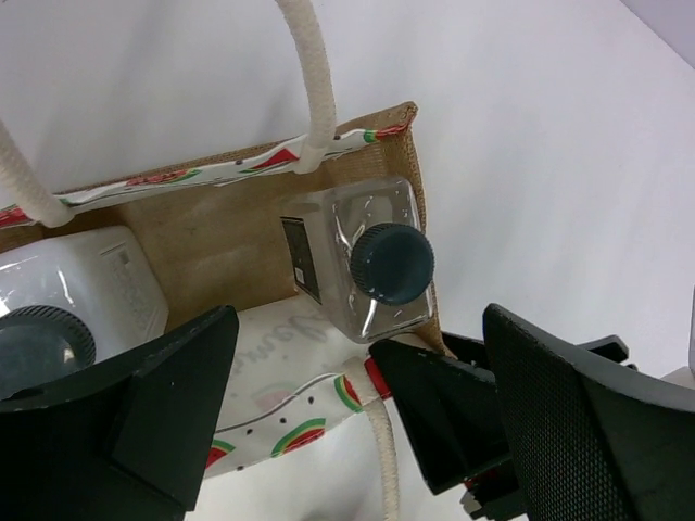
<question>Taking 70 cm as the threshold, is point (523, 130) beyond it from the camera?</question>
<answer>no</answer>
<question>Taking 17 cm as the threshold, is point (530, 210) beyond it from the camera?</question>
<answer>yes</answer>
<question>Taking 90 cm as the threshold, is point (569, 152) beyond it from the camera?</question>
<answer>no</answer>
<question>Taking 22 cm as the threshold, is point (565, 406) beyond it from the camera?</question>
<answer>no</answer>
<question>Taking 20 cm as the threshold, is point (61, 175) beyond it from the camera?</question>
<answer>yes</answer>
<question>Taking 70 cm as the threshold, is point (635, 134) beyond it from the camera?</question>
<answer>no</answer>
